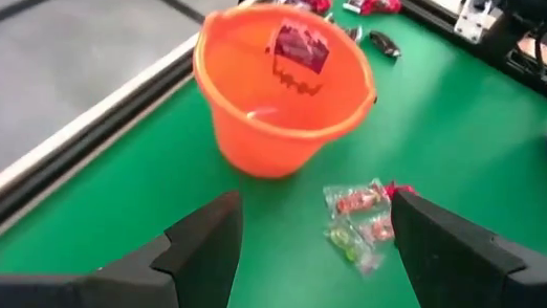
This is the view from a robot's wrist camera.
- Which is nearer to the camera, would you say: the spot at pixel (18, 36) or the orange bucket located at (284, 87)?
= orange bucket located at (284, 87)
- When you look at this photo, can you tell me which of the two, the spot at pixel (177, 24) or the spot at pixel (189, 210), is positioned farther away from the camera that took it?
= spot at pixel (177, 24)
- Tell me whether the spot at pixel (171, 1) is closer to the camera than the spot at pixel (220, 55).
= No.
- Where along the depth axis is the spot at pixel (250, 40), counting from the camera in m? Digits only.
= 0.363
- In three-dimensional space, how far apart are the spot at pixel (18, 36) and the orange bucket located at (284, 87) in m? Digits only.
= 1.600
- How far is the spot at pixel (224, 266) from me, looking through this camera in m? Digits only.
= 0.087
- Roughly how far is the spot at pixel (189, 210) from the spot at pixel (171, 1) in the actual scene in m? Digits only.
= 1.734
